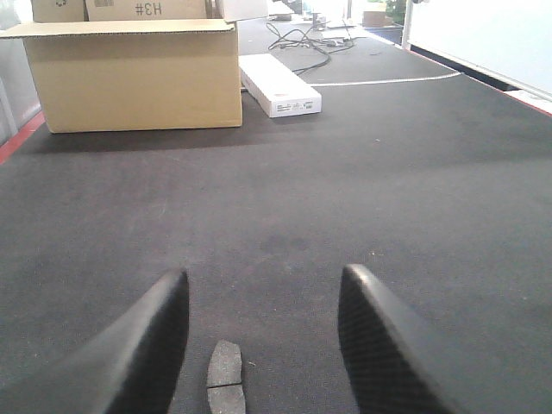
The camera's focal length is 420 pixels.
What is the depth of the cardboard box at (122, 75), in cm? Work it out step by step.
Real size ≈ 44.1 cm
Edges: (34, 78), (238, 73)
Apparent size = sqrt((238 - 34)^2 + (78 - 73)^2) = 204 px
Depth = focal length * real size / apparent size = 420 * 44.1 / 204 = 90.8 cm
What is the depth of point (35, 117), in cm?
113.5
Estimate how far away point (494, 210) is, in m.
0.666
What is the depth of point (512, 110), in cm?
107.3
